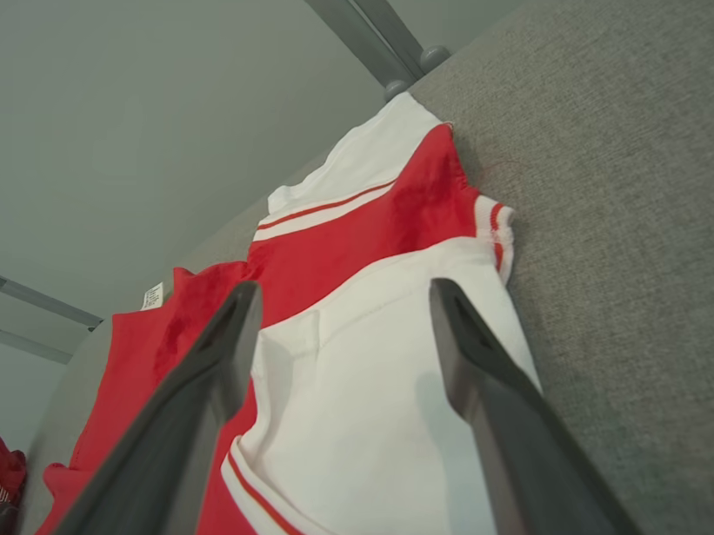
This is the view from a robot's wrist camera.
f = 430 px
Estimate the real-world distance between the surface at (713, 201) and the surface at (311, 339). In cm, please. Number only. 15.1
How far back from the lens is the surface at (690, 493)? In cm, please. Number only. 10.1
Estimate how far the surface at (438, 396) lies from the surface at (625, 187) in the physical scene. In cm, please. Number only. 9.4
